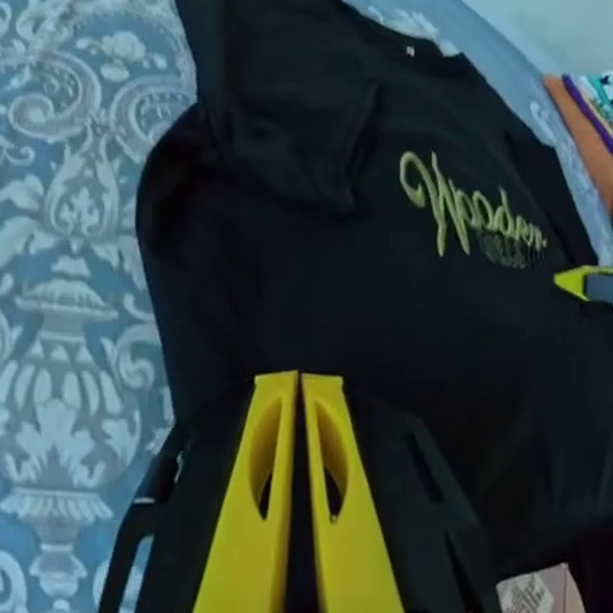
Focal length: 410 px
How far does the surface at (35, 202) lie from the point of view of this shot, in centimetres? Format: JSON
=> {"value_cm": 23.9}
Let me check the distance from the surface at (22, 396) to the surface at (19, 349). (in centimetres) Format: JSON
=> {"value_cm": 2.8}
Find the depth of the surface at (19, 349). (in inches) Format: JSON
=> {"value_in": 7.9}
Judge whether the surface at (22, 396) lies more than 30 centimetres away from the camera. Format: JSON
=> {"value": false}
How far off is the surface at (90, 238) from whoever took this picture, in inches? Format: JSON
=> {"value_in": 9.8}
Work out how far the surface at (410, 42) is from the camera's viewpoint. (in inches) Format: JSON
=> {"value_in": 24.2}
